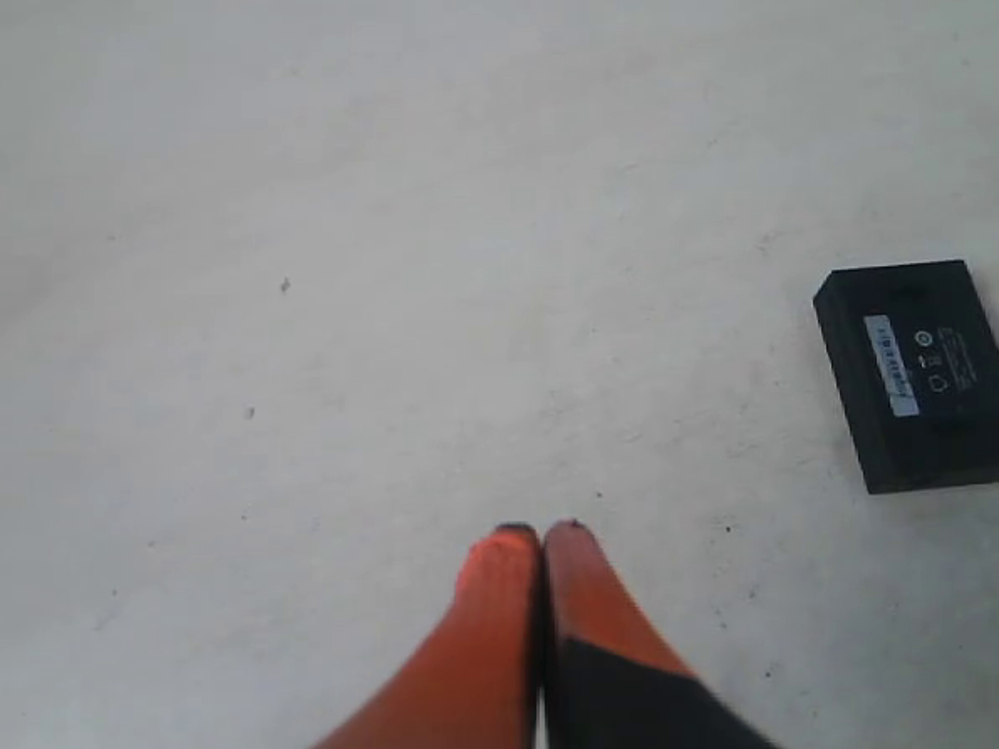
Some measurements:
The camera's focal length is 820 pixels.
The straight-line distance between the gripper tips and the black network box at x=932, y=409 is 223 mm.
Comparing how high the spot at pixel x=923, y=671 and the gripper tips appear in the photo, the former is lower.
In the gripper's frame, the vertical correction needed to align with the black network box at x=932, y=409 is 46 mm down.
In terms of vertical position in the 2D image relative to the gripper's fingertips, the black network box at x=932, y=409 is further up.
